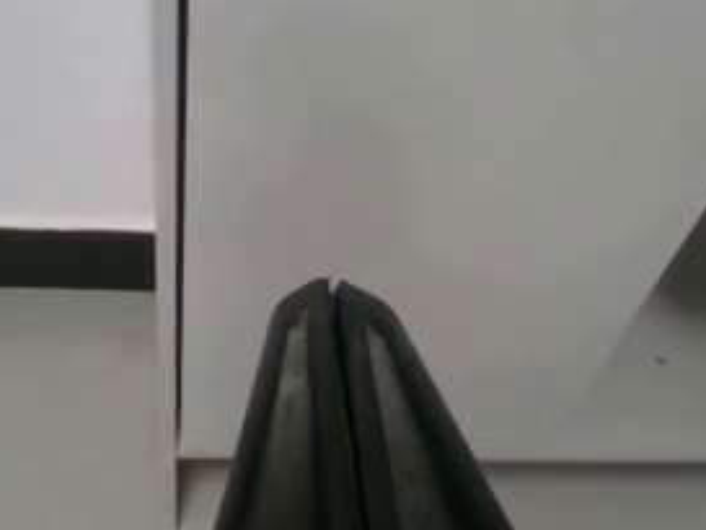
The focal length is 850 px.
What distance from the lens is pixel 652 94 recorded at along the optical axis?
296mm

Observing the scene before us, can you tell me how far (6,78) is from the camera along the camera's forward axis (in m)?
0.497

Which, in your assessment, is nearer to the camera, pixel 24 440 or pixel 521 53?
pixel 521 53

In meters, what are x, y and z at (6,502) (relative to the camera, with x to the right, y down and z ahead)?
(-0.214, 0.146, 0.494)

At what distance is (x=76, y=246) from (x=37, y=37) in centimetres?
15.0

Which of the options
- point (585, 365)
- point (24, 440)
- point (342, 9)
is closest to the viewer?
point (342, 9)

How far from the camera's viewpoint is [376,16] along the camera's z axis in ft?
0.860

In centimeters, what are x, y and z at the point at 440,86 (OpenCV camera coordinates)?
(2.7, -5.7, 28.2)

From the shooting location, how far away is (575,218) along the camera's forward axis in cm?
33.1

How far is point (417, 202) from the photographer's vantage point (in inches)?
12.42

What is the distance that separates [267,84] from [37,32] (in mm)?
269

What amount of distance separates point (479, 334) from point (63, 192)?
0.316 m

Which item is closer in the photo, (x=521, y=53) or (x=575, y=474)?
(x=521, y=53)

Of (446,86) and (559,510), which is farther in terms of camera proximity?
(559,510)

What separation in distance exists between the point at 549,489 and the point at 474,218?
0.300 m

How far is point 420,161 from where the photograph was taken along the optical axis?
0.302 meters

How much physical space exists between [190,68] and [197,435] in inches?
8.01

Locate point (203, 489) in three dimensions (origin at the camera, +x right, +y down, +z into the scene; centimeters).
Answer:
(-9.3, 13.9, 50.7)

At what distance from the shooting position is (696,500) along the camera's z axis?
0.580 m

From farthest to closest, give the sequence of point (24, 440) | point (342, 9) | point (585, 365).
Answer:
point (24, 440), point (585, 365), point (342, 9)

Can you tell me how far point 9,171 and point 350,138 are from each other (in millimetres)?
332

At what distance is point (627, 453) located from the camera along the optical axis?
0.473m

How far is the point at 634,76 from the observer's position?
0.949ft
